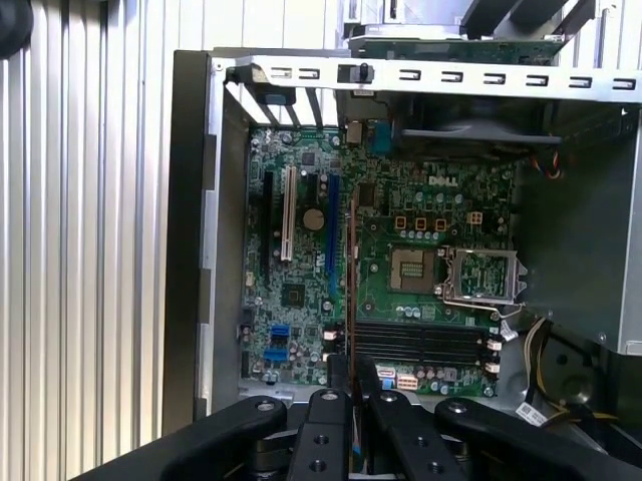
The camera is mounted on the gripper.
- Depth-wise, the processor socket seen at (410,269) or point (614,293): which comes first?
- point (614,293)
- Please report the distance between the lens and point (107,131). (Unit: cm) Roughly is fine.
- 39 centimeters
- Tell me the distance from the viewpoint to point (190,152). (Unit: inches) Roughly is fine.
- 9 inches
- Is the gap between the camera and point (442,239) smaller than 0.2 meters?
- no
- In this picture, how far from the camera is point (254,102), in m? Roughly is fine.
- 0.29 meters
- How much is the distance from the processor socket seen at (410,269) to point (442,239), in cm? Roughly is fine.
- 4 centimeters
